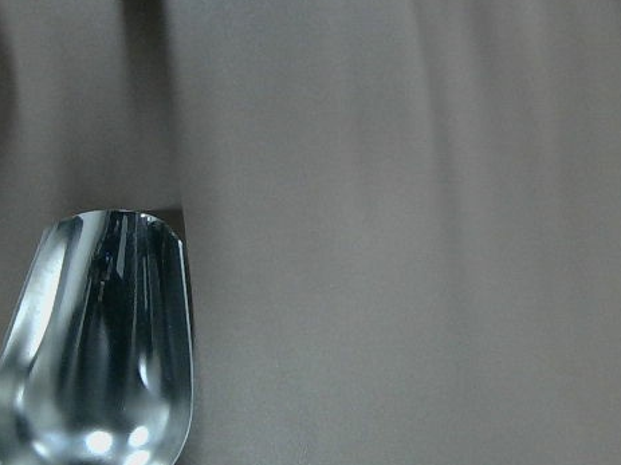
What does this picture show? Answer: It shows a shiny, rounded metal piece in front of a mostly bare grey surface.
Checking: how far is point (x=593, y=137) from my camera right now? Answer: approx. 35.8 cm
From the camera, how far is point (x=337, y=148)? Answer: approx. 34.4 cm
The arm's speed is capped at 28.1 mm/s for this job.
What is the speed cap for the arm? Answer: 28.1 mm/s
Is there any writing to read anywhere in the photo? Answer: No, there is no visible writing.
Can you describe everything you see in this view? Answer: A shiny, rounded metal piece that looks like the end of a scoop or a gripper part reaches in from the lower left, with bright reflections on it. Behind it is a plain, dull grey surface with soft darker bands and shadows. The rest of the view is empty.
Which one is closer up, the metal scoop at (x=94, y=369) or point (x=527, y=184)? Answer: the metal scoop at (x=94, y=369)
